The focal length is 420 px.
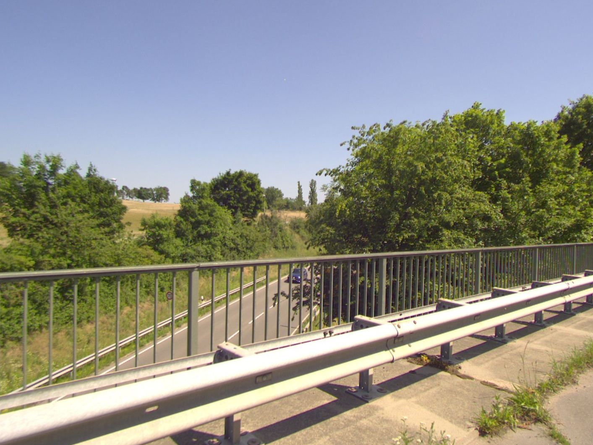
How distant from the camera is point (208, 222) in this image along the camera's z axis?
48820mm

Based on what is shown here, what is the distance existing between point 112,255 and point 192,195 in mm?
19510

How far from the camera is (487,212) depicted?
14.6 m

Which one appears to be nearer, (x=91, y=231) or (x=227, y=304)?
(x=91, y=231)

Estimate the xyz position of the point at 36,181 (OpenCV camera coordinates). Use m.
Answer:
(-16.99, -2.59, 26.97)

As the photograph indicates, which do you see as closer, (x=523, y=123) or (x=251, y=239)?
(x=523, y=123)

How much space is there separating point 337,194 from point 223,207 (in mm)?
43467

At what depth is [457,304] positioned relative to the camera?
10614mm

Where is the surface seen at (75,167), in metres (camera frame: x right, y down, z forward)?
(-16.61, -3.97, 31.03)

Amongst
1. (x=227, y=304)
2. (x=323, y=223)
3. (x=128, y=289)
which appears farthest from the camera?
(x=227, y=304)

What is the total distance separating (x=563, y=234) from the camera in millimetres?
14209

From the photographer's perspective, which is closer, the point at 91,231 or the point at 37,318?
the point at 37,318

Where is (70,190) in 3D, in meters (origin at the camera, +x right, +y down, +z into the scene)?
(-15.06, -2.04, 27.52)

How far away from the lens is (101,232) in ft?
92.1

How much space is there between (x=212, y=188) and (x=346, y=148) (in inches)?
1876

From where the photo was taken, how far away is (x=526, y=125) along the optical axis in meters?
15.2

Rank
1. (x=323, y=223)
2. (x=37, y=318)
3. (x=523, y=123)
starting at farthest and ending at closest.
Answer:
(x=37, y=318)
(x=523, y=123)
(x=323, y=223)

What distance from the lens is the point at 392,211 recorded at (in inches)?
579

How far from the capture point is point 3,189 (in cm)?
2572

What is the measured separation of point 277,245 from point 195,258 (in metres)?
31.8

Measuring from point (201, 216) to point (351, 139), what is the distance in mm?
34712

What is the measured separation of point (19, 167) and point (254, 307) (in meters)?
21.5

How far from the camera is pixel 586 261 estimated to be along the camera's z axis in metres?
10.7
